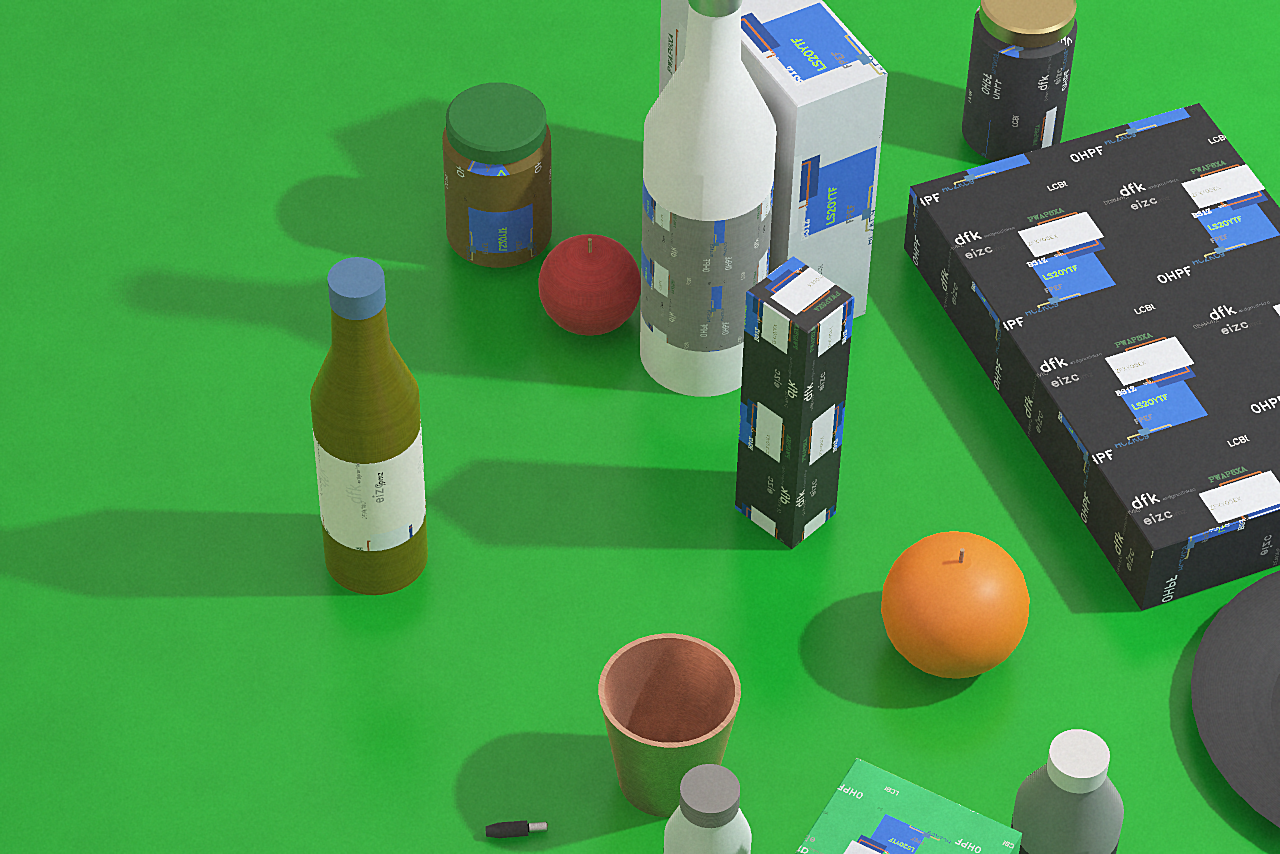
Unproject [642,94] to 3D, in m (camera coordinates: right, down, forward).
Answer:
(0.002, -0.220, 2.191)

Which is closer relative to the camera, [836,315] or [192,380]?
[836,315]

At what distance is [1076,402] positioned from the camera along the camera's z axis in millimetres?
1937

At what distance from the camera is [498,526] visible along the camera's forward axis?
1942 mm

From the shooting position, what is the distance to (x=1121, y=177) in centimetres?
206.3

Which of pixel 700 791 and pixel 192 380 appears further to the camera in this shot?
pixel 192 380

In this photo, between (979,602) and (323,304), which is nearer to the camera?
(979,602)

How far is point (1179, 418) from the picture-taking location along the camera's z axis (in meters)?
1.930

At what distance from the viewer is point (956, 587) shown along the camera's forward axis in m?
1.821

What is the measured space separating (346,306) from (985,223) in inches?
18.45

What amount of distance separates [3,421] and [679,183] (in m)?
0.440

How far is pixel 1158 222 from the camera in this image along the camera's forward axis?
2.037 meters

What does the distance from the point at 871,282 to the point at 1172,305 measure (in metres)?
0.196

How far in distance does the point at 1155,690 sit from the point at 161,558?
575mm

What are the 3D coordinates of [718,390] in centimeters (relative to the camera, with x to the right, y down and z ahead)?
(4.8, -2.2, 201.0)

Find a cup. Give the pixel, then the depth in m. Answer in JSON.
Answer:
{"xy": [666, 709], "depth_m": 1.822}

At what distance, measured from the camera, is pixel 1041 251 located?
6.626 feet

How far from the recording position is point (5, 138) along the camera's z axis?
7.071ft
